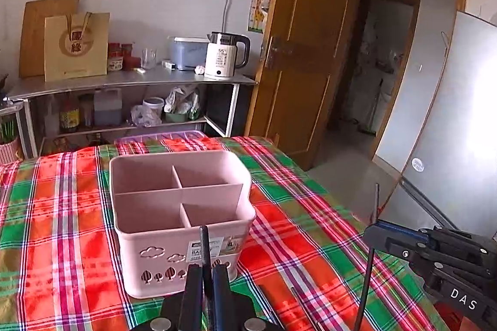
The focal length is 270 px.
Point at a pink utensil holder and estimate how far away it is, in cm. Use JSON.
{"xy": [163, 194], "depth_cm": 27.9}
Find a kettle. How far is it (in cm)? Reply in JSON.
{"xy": [220, 63], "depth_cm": 114.4}
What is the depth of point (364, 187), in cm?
212.2
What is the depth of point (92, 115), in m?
1.34
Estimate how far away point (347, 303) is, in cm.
32.7
